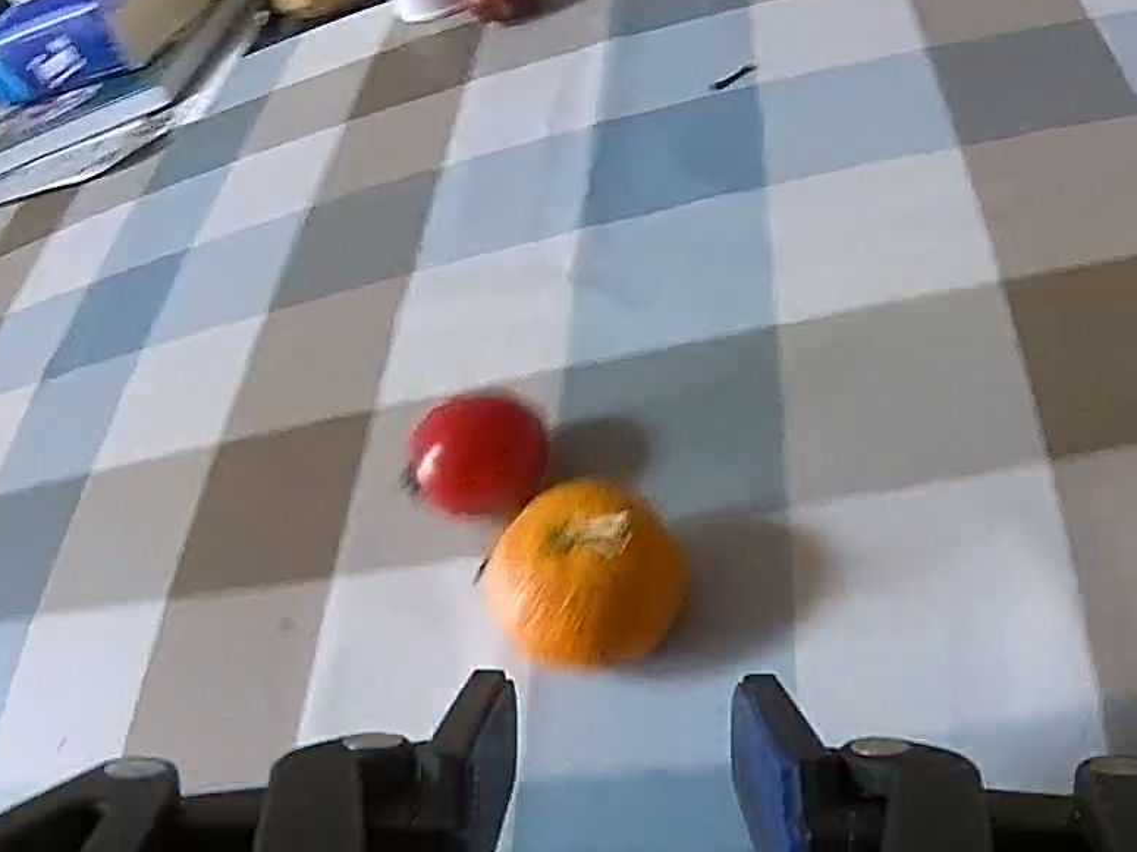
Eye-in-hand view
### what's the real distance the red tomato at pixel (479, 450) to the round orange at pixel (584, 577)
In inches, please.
It comes to 2.4 in.

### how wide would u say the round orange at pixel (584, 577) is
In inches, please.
Somewhere near 1.6 in.

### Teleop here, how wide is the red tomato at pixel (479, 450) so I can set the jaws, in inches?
The red tomato at pixel (479, 450): about 1.4 in.

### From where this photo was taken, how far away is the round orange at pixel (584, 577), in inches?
About 8.9 in.

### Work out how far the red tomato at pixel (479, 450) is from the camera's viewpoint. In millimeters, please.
That's 272 mm.

